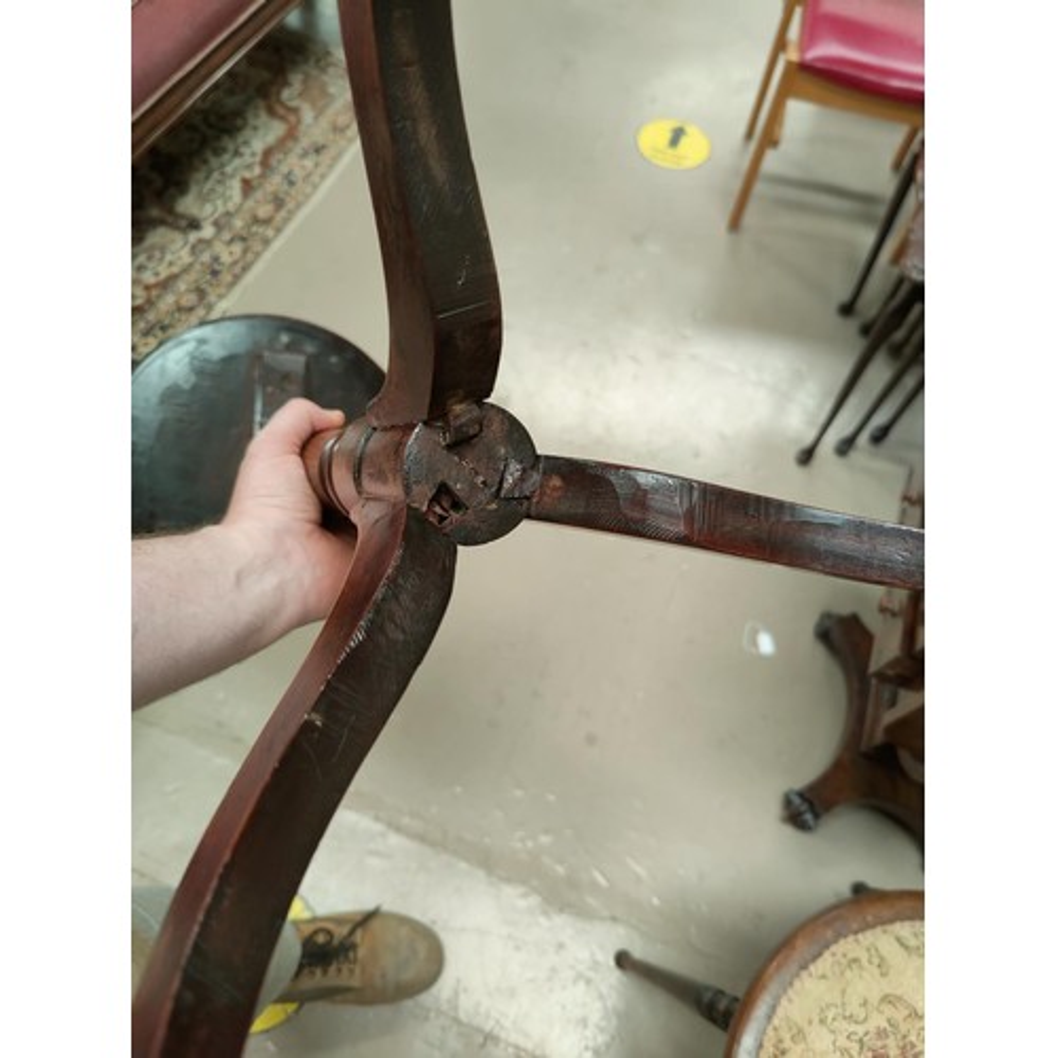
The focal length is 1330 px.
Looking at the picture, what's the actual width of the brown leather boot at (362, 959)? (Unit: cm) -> 12.0
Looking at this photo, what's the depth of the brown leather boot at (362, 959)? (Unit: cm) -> 174.8
